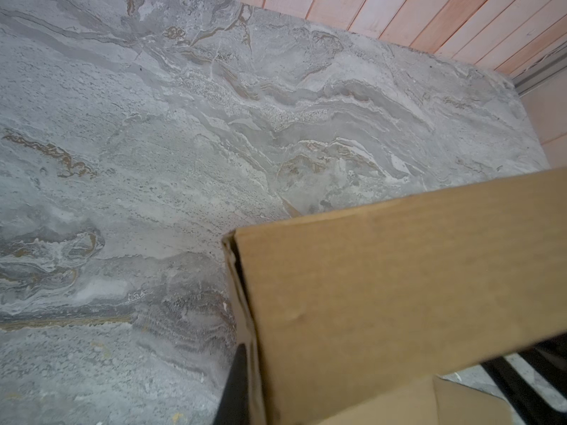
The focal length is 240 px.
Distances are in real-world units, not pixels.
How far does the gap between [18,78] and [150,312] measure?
8.71 inches

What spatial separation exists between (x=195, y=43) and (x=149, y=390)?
324 millimetres

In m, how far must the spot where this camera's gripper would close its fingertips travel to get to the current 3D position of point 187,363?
0.124

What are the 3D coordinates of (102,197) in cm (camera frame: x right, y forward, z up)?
(-15.4, 18.5, 1.2)

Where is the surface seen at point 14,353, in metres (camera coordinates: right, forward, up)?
(-0.181, 0.136, -0.089)

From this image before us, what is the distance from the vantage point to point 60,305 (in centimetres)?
15.4

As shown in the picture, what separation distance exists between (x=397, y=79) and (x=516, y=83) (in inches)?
15.69

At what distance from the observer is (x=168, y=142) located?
0.223m

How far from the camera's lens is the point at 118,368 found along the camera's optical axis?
15.9 cm

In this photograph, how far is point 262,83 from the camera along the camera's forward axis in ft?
0.966

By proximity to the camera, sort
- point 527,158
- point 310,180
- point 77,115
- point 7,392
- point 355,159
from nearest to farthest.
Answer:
point 7,392 → point 77,115 → point 310,180 → point 355,159 → point 527,158

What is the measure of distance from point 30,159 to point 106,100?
0.079 metres

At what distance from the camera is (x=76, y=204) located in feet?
0.576

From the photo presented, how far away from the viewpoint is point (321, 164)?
0.977ft

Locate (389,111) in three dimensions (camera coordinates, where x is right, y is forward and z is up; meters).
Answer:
(0.156, 0.384, 0.141)

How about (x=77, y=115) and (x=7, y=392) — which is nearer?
(x=7, y=392)

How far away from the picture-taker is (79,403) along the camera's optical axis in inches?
5.68

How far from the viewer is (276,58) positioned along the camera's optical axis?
1.039ft

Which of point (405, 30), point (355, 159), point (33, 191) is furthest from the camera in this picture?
point (405, 30)

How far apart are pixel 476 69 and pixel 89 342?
74.2cm

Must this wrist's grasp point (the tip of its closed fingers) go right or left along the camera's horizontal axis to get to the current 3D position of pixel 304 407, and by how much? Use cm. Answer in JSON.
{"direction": "right", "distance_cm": 1.7}

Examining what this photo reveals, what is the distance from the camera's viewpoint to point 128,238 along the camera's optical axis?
0.606ft

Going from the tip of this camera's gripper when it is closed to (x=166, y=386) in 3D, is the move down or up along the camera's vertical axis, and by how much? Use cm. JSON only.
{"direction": "down", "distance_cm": 7.0}

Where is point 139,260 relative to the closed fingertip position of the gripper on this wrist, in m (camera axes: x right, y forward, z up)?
(-0.107, 0.092, 0.016)

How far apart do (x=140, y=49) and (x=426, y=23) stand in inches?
17.64

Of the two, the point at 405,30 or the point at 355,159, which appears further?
the point at 405,30

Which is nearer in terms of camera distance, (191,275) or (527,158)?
(191,275)
